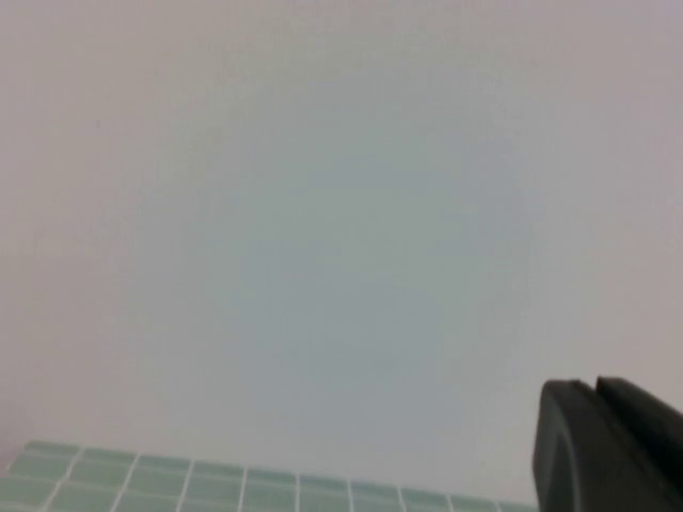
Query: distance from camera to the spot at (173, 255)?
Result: Roughly 55.8cm
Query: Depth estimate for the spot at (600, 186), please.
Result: Roughly 56.0cm
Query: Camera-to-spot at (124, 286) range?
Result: Roughly 56.2cm
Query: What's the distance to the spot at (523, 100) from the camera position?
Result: Roughly 53.3cm
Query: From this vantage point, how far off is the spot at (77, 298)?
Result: Roughly 56.2cm
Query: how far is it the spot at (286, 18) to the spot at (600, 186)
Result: Roughly 29.9cm
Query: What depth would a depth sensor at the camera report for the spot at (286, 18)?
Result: Roughly 50.6cm
